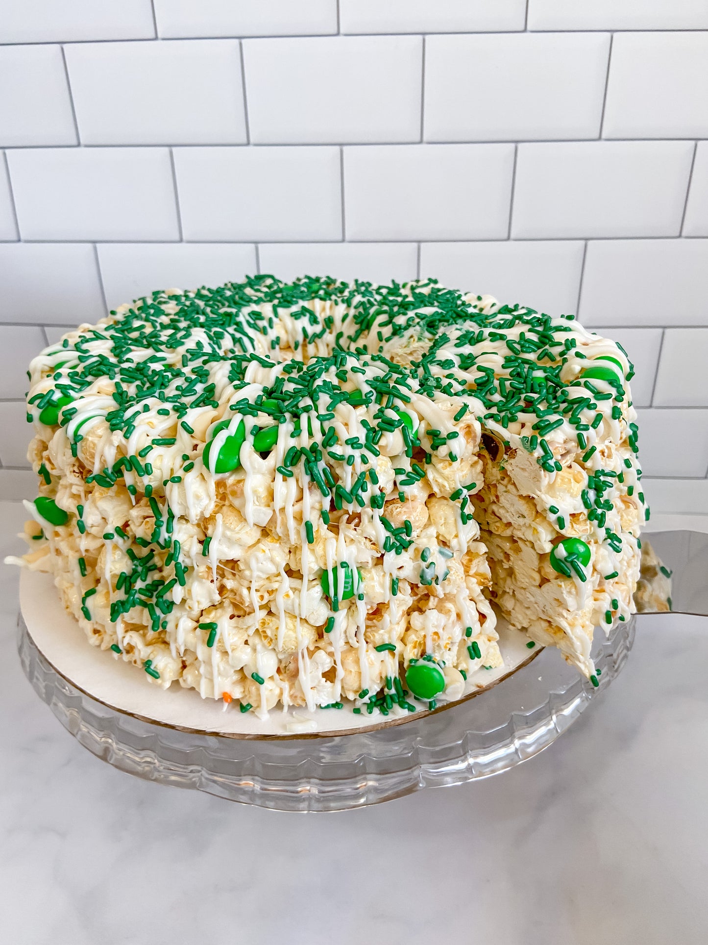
What depth does the camera see the round cardboard cake board @ (186, 701) at?
a: 366 millimetres
b: 216 millimetres
Answer: a
Calculate the distance from the round cake @ (333, 489) to the glass cake stand @ (339, 757).
a: 105 millimetres
b: 52 millimetres
Answer: a
Tell me how long the round cake @ (333, 489) is, end to end.
a: 239 millimetres
b: 510 millimetres
c: 112 millimetres
Answer: a
